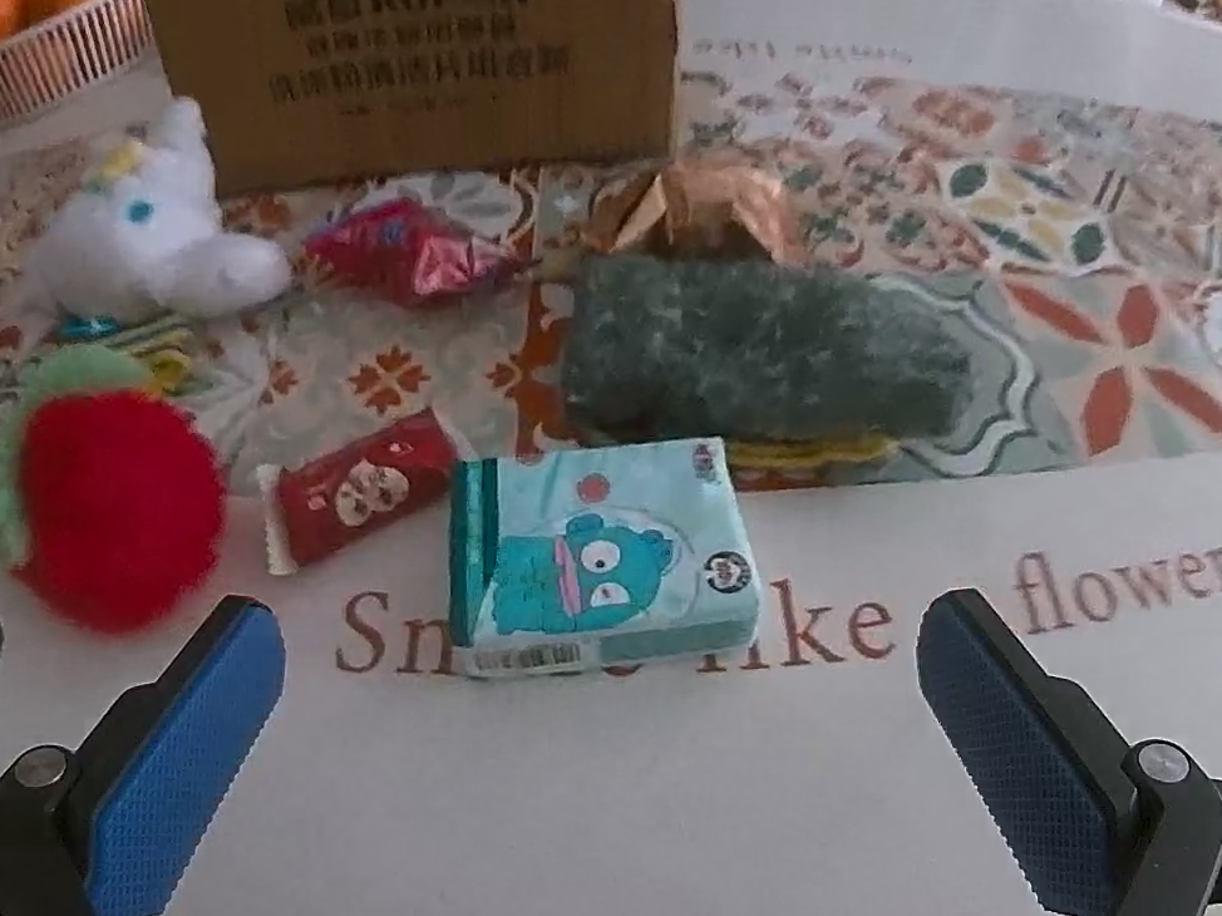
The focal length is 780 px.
Q1. Wider than 100 mm? I mean the teal tissue pack. Answer yes or no.
A1. No

Q2. Longest side of the dark green knitted cloth — how long? Answer in a sentence.
A2. My estimate is 120 mm.

Q3. Of the two, the dark green knitted cloth and the brown wrapper located at (x=694, y=211), which one is farther back? Tell me briefly.
A3. The brown wrapper, by depth.

